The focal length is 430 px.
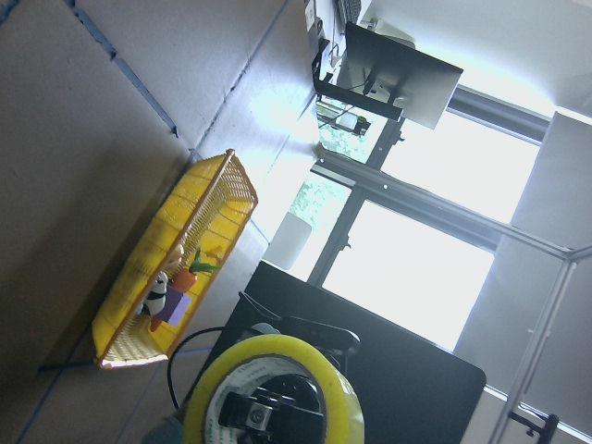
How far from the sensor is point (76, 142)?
0.483 metres

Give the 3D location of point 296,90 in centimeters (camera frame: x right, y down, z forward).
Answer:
(0.0, -34.2, 109.6)

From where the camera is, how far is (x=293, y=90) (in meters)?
1.074

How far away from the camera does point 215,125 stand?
77.4 cm

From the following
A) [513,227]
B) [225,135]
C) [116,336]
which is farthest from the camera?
[513,227]

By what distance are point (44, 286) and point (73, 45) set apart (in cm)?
29.4

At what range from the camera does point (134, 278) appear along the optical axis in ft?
2.197

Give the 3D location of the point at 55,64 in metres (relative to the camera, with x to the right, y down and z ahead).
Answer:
(-0.232, -0.155, 0.414)

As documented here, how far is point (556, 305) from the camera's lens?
142.0 cm

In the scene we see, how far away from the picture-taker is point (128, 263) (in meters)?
0.690

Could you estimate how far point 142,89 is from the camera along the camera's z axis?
550 mm

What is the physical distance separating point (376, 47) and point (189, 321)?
37.06 inches

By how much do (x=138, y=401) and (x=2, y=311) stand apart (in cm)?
60.1

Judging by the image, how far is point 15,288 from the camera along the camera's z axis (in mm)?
492

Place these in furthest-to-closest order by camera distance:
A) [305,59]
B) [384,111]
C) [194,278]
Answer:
[384,111] → [305,59] → [194,278]

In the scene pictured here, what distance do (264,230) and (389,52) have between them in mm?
661

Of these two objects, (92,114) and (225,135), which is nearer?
(92,114)

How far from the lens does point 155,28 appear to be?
0.523 meters

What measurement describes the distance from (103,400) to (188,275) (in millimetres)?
288

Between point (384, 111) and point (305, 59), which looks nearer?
point (305, 59)

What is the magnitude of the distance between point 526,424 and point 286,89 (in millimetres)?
1216

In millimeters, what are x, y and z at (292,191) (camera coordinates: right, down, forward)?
(-13, -115, 1511)

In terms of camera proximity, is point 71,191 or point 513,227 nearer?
point 71,191
